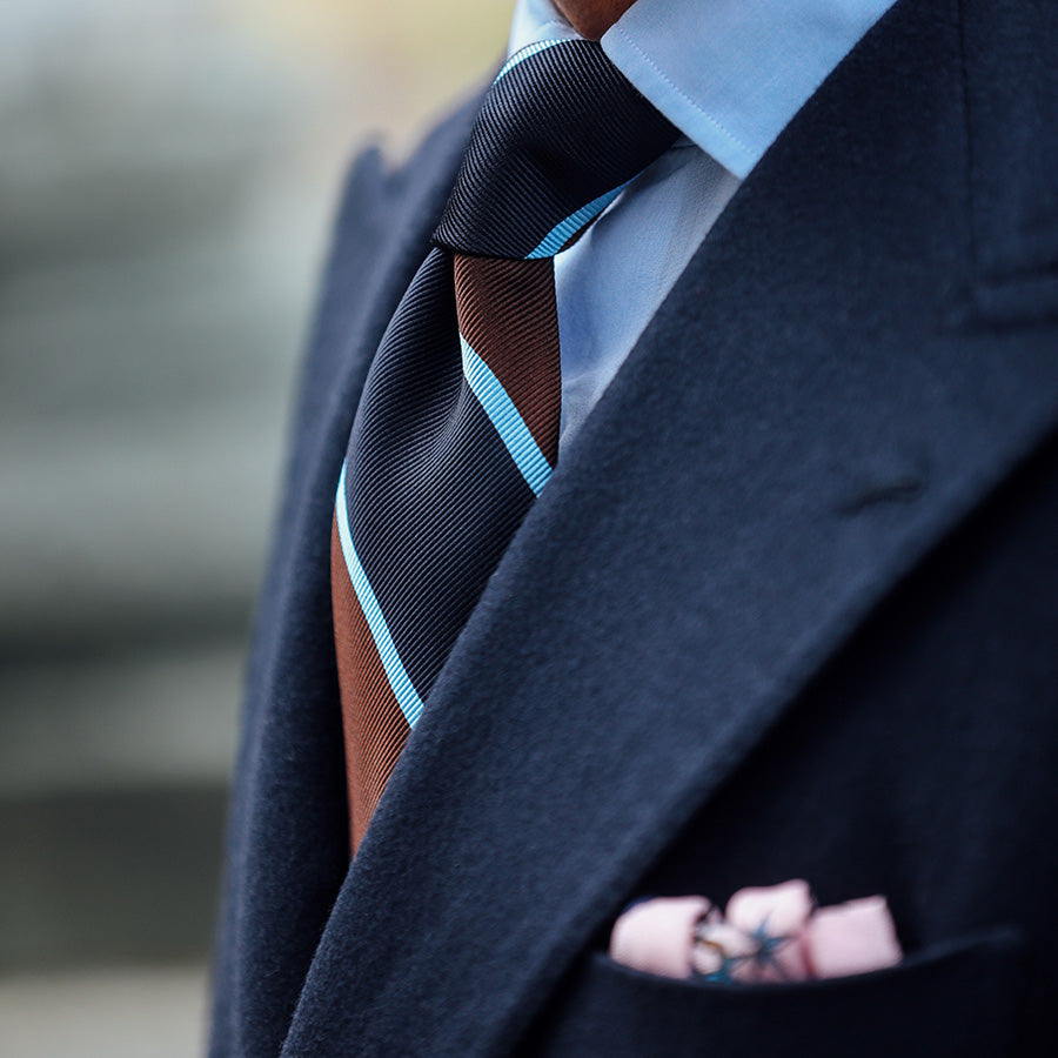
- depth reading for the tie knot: 37.2cm
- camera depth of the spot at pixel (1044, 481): 31.2cm
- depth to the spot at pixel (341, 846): 41.3cm
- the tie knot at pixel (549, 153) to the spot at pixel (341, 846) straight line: 16.5cm
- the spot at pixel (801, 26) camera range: 35.3cm
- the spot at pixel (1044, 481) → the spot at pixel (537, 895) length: 11.9cm
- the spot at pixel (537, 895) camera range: 33.3cm
